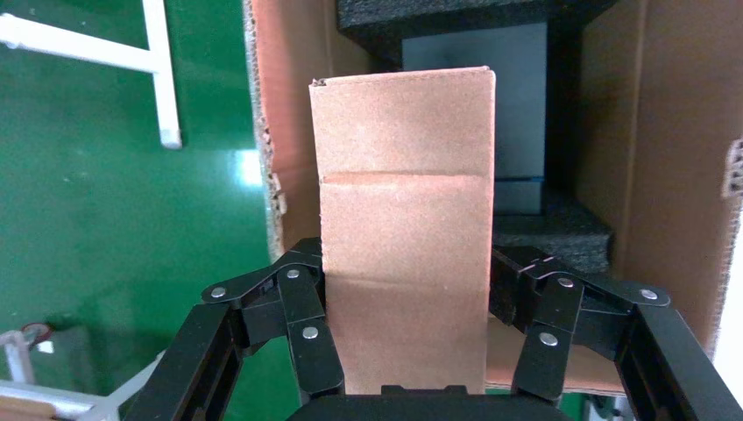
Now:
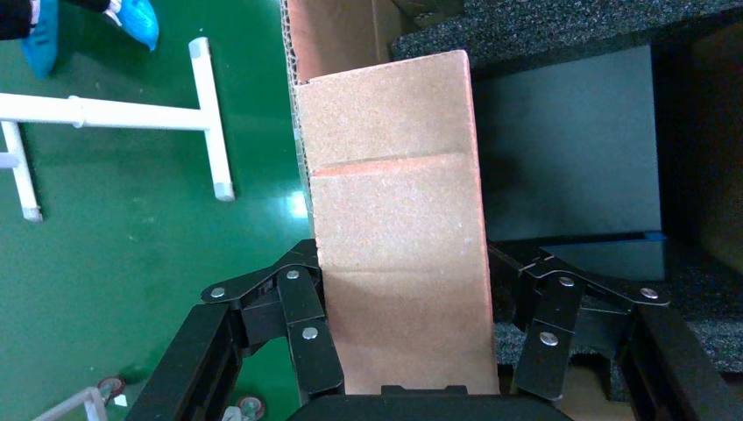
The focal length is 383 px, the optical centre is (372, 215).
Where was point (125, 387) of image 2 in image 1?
[52, 333]
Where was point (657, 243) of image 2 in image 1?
[537, 184]
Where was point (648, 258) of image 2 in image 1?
[530, 195]
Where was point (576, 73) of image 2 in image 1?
[488, 39]
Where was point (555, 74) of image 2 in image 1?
[471, 39]
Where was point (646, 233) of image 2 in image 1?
[532, 178]
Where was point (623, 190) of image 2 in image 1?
[517, 142]
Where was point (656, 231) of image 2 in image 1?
[540, 176]
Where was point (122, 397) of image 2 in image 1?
[47, 344]
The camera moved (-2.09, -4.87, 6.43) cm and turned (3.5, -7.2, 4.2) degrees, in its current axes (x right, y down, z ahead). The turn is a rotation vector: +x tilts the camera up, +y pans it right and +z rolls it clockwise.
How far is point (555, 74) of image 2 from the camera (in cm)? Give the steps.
Match in image 1: (471, 39)
Lens distortion: small
Corrected for the turn = (471, 39) rotated by (-3.5, 7.2, -4.2) degrees = (508, 52)
Shift in x = 508 - 555 = -47 px
Pixels from centre = 508 - 372 = 136 px
Depth = (focal length × move right - pixels from centre × move ahead) / shift = (383 × (-2.09) - 136 × 6.43) / (-47) = (-800.47 - 874.48) / (-47) = -1674.95 / (-47) = 35.6 cm
